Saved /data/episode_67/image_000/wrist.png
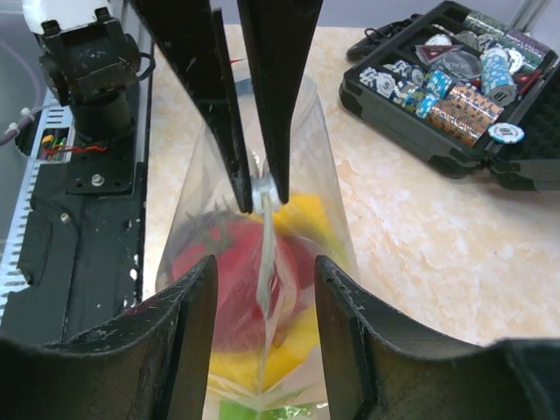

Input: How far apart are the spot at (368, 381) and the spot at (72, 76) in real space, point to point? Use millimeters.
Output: 382
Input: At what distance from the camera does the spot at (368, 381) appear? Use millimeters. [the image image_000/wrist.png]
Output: 70
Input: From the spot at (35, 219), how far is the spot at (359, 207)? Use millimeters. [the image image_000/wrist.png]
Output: 357
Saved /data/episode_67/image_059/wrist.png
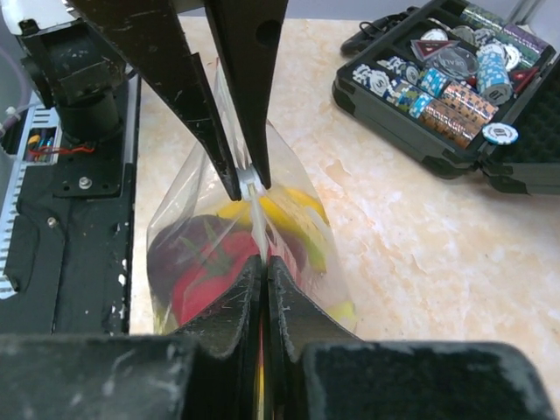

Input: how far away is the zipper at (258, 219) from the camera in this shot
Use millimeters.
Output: 166
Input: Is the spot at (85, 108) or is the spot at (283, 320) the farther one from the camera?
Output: spot at (85, 108)
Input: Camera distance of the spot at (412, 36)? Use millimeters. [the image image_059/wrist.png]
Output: 579
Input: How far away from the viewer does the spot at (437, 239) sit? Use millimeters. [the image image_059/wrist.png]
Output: 447
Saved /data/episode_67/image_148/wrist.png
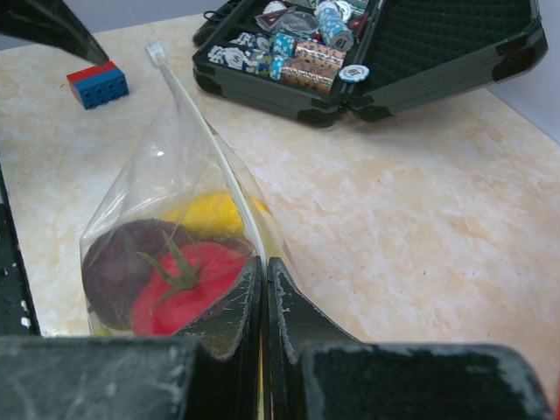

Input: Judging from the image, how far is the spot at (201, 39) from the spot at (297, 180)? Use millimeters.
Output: 309
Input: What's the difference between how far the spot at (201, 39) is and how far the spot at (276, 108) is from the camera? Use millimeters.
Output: 85
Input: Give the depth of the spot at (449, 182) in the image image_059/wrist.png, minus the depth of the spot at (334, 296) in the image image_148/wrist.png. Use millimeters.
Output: 114
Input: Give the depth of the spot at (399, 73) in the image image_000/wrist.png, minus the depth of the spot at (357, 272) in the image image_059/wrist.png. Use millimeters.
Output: 117
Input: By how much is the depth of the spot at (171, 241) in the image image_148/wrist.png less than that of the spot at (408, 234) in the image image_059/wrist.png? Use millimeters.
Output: 200
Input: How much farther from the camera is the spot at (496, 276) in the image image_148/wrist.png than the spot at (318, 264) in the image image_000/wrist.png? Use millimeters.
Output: 277
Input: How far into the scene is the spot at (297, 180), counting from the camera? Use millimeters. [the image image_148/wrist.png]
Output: 466
